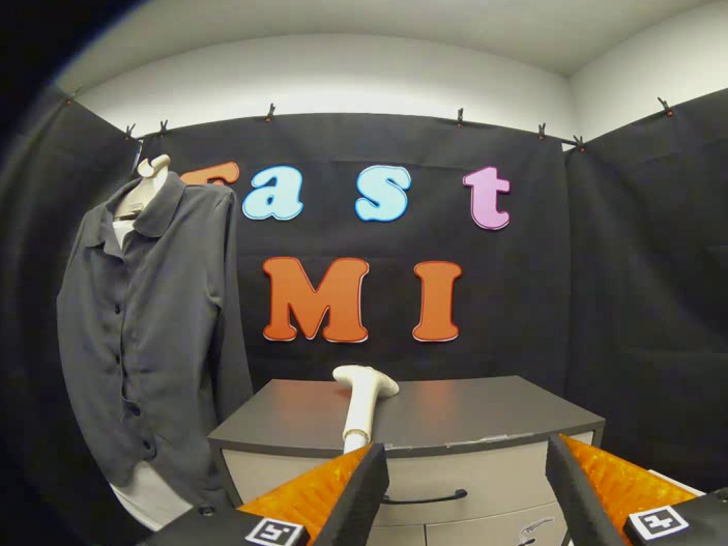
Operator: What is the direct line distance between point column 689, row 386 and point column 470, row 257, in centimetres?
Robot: 94.9 cm
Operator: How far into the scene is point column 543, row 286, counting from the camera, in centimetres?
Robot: 118.2 cm
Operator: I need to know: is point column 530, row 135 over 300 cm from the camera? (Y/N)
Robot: N
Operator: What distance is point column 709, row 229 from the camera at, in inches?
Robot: 22.0 in
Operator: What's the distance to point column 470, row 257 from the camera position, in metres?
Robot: 1.223 m
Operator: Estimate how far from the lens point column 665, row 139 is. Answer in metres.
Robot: 0.708 m
